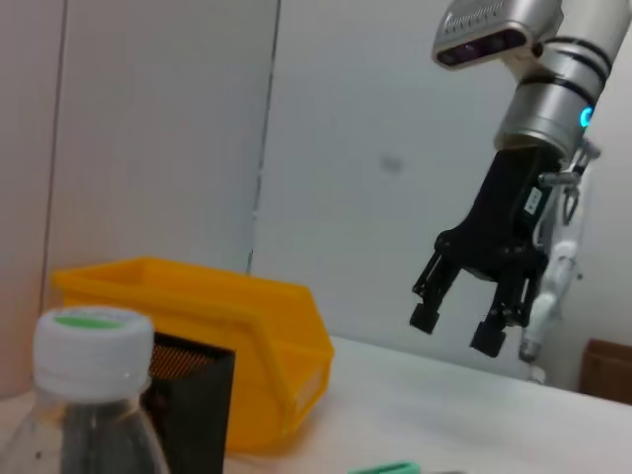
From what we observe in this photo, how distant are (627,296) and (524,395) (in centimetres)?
203.0

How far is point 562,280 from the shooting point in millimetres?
2060

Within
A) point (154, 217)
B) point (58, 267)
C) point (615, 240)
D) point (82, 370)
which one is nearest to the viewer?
point (82, 370)

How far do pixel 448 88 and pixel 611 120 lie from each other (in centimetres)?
186.2

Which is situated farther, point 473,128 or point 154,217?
point 473,128

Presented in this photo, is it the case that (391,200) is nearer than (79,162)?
No

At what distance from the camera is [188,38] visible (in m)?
0.700

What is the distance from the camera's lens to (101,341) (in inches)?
6.37

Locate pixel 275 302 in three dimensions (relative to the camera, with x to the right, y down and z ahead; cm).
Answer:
(-3.3, 6.1, 58.1)

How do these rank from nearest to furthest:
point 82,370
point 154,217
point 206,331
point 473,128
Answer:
1. point 82,370
2. point 206,331
3. point 154,217
4. point 473,128

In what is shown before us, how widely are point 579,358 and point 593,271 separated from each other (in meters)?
0.376

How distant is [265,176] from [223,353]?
0.561m

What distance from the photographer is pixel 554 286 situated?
2.063 metres

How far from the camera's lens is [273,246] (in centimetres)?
92.1

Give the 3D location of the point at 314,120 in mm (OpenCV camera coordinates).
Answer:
(8, -175, 886)

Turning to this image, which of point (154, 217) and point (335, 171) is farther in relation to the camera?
point (335, 171)

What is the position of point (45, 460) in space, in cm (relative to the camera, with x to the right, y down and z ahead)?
(-7.1, 6.0, 16.4)

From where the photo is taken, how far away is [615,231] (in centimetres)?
245.4

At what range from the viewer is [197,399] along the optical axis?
34.4 cm

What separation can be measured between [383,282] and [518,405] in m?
0.254

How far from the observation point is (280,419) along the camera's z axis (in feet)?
1.498

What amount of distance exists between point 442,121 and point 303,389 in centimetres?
47.1

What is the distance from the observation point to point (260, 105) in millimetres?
887
